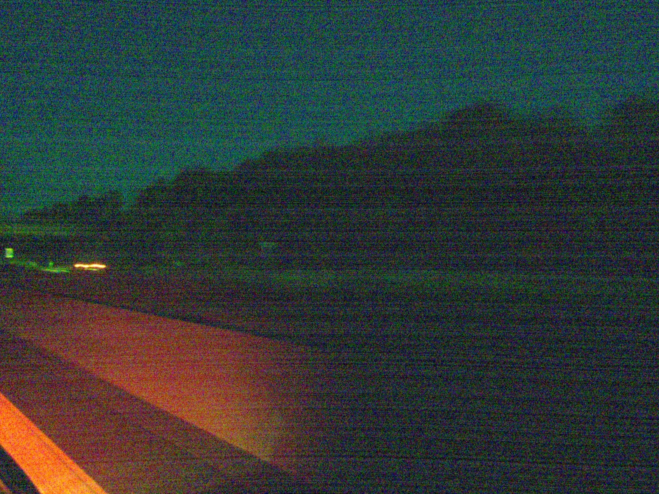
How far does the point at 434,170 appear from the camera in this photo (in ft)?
107

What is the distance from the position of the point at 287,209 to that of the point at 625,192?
28274 millimetres

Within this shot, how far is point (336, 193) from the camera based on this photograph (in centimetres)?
4096

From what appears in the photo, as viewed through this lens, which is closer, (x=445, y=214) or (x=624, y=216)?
(x=624, y=216)

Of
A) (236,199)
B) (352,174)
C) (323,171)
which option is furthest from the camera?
(236,199)

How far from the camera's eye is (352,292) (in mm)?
4998

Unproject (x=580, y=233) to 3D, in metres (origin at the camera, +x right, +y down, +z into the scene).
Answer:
(14.36, -0.77, 23.92)

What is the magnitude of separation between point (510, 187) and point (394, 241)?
27.8ft

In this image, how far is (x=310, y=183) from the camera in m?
41.9

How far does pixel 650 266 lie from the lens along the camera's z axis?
2177cm

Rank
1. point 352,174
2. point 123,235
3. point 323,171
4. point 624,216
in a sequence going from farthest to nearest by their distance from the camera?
point 123,235 → point 323,171 → point 352,174 → point 624,216

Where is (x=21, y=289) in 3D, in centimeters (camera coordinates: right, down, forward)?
(-598, 80, 781)

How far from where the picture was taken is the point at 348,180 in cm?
3836

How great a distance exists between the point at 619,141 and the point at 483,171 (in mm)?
9334

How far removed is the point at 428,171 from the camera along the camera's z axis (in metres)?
32.3

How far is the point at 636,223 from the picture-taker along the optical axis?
903 inches

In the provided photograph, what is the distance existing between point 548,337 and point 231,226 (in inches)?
1829

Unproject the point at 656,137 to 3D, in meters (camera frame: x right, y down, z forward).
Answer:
(18.37, -5.96, 23.56)

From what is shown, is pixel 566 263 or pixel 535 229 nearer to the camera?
pixel 566 263

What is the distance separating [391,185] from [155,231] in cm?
3559

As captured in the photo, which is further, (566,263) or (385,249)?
(385,249)

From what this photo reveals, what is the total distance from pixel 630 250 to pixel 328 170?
25.1 meters

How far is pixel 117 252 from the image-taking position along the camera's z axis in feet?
201
